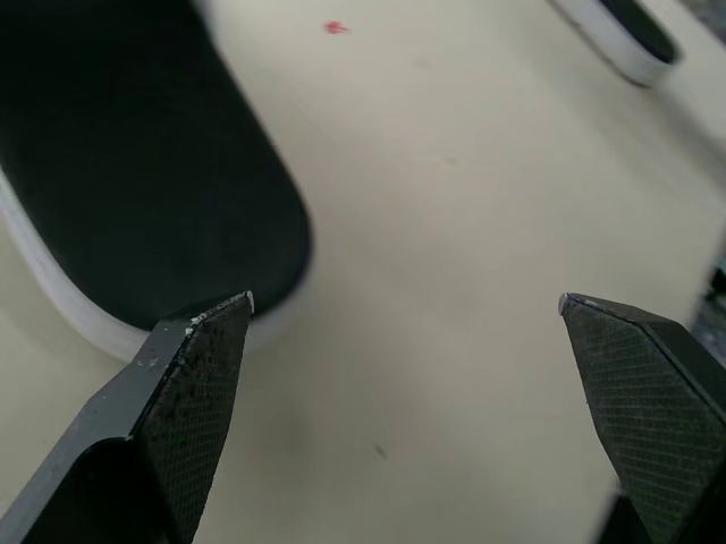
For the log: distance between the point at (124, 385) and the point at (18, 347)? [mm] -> 70
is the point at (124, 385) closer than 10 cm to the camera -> Yes
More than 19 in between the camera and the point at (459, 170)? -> No
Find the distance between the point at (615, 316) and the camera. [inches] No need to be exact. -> 3
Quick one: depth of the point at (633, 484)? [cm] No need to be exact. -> 7
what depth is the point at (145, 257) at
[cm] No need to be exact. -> 11
